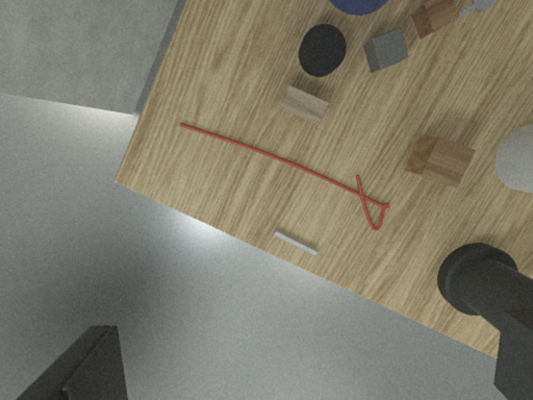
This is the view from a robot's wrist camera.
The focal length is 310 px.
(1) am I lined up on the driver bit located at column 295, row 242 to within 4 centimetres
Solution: No
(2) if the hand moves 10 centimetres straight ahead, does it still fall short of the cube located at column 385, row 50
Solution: Yes
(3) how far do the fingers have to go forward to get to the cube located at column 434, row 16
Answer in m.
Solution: 0.255 metres
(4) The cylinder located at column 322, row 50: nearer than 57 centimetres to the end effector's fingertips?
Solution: Yes
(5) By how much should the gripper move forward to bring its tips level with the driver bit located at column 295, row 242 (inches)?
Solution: 10.8 inches
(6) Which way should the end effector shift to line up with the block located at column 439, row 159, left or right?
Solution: Right
